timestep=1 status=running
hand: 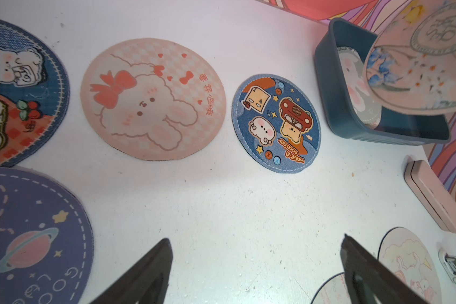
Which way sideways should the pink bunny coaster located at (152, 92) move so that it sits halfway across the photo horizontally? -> right
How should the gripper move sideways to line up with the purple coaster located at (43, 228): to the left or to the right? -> left
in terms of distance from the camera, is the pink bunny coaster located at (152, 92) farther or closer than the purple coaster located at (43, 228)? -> farther
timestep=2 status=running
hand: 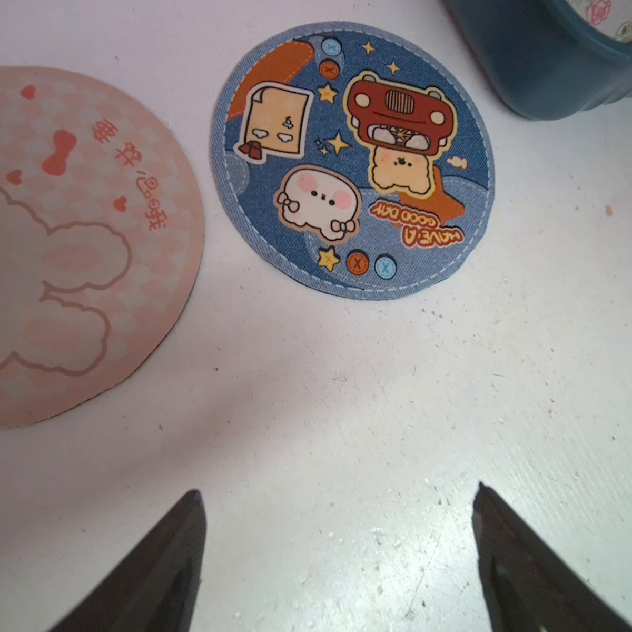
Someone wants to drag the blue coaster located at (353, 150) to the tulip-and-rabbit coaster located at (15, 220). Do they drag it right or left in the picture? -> left
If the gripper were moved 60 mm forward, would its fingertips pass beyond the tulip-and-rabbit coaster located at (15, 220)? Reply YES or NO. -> NO
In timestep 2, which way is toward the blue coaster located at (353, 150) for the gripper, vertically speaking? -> up
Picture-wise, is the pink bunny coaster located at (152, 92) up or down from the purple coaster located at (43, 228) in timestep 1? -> up
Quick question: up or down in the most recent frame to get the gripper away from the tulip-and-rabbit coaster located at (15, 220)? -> down
